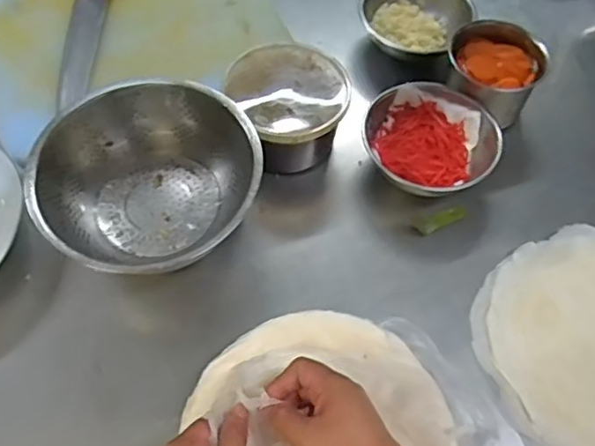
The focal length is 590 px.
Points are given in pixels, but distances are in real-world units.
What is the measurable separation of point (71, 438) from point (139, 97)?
0.36 m

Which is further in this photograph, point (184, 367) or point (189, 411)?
point (184, 367)

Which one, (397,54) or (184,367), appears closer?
(184,367)

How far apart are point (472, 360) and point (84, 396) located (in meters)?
0.39

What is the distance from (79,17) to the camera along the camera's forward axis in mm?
807

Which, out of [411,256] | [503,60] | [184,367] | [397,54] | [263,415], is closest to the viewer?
[263,415]

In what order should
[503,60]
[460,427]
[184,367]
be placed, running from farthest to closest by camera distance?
[503,60] → [184,367] → [460,427]

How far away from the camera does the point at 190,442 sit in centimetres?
44.0

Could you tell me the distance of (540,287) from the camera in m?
0.65

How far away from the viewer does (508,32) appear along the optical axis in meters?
0.74

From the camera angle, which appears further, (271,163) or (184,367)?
(271,163)

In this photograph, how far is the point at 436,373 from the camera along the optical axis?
58.0 centimetres

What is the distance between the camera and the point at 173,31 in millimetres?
781

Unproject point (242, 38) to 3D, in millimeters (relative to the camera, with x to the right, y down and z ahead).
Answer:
(-75, -252, 811)

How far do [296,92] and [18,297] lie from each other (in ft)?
1.26

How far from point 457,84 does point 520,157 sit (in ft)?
0.39

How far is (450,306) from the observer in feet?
2.10

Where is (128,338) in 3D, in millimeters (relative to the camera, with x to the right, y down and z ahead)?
(-176, 120, 613)

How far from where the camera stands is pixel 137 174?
2.233 feet

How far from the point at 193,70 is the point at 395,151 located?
278mm

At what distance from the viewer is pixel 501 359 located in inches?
23.84

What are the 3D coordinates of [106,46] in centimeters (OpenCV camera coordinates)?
(-25.2, -23.3, 78.0)

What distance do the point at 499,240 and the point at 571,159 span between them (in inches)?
6.35
